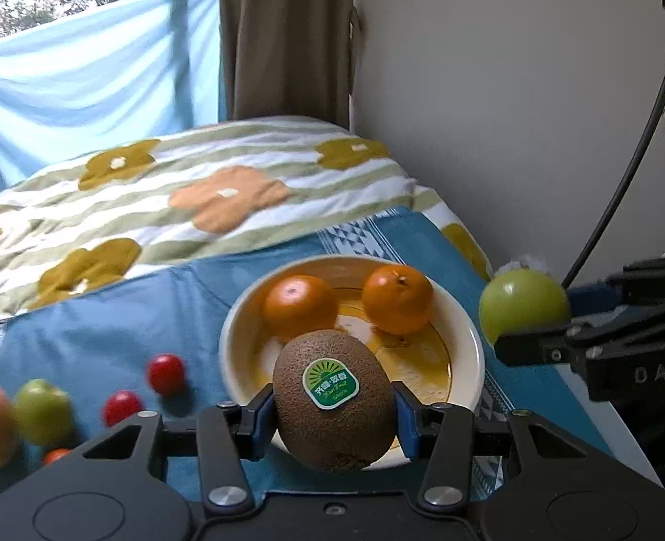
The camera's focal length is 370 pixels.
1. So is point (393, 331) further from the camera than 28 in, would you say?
no
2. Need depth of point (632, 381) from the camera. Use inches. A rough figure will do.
4 in
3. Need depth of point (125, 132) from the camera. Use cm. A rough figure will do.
129 cm
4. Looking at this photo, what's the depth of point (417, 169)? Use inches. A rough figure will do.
46 in
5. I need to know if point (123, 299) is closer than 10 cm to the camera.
no
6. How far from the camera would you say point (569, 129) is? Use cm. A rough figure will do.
64 cm
